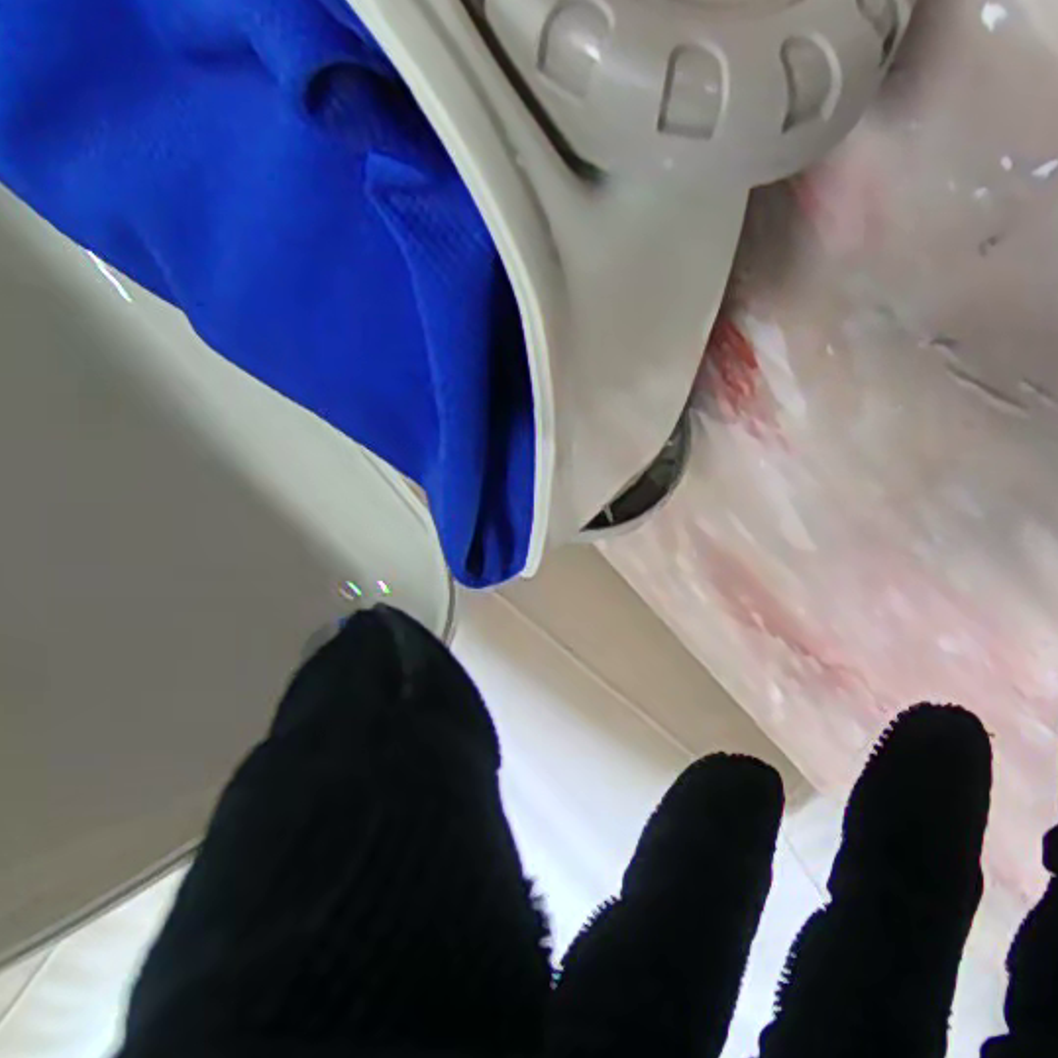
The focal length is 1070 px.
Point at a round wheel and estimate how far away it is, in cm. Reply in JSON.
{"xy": [697, 48], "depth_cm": 12.3}
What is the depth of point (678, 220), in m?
0.16
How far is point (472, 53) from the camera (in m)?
0.12
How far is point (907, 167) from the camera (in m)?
0.17
